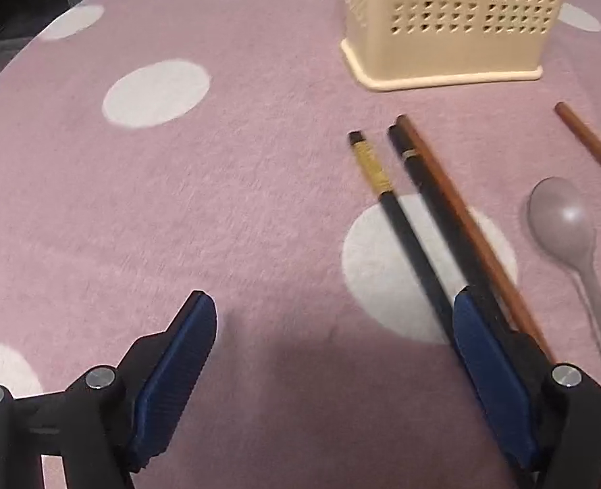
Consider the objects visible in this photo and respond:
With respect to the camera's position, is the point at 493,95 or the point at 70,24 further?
the point at 70,24

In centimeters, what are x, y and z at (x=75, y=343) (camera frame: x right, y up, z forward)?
(-8.8, -4.1, 14.3)

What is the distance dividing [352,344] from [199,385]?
0.179 feet

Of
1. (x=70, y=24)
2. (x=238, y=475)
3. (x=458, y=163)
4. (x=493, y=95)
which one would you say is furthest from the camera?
(x=70, y=24)

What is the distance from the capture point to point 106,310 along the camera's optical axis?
0.495ft

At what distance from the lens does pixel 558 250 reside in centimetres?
15.0

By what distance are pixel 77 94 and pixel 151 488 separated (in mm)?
239

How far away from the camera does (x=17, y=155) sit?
8.15 inches

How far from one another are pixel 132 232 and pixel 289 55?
15.4cm

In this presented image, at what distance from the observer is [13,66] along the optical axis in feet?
0.899

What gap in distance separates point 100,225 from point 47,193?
46mm

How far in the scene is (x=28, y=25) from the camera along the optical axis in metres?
0.666

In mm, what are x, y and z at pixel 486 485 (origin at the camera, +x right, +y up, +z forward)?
(57, -81, 108)

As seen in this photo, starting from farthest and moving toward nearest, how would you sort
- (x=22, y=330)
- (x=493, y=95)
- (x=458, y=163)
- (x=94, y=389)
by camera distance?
(x=493, y=95) > (x=458, y=163) > (x=22, y=330) > (x=94, y=389)

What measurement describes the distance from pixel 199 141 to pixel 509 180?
156 millimetres

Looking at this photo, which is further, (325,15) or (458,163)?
(325,15)

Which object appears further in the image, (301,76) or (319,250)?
(301,76)

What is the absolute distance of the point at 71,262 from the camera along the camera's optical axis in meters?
0.164

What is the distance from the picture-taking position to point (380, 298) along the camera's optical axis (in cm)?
15.0

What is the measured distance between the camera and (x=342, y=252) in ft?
0.534

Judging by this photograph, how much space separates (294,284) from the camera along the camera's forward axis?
0.511 feet

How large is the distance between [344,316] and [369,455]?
0.051m

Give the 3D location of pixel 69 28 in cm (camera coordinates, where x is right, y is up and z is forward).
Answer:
(-22.1, 18.9, 30.4)
